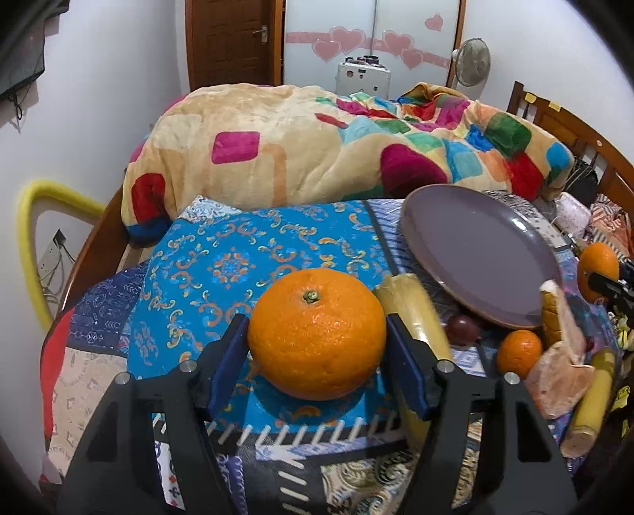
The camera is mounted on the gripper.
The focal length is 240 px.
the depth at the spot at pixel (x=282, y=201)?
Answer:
0.385m
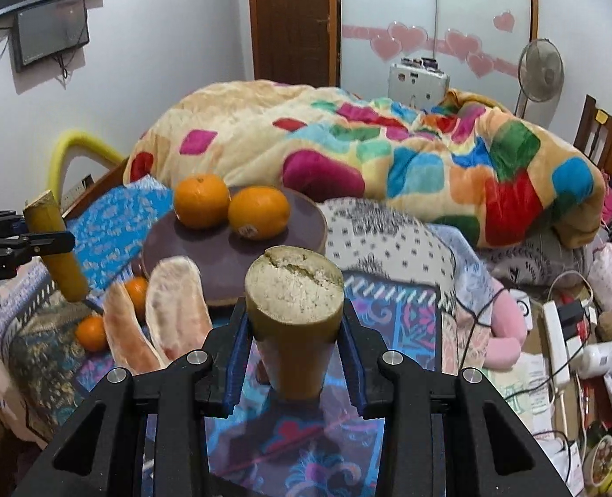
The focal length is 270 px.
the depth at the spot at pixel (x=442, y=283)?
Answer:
0.240m
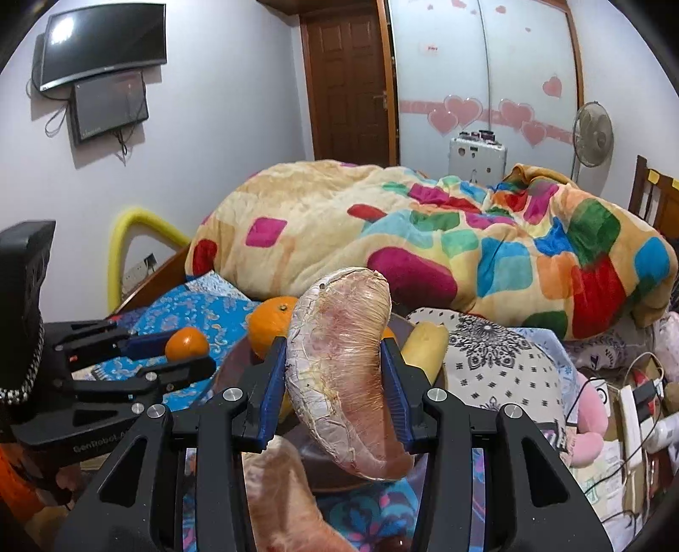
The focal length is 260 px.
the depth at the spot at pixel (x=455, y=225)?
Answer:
0.521m
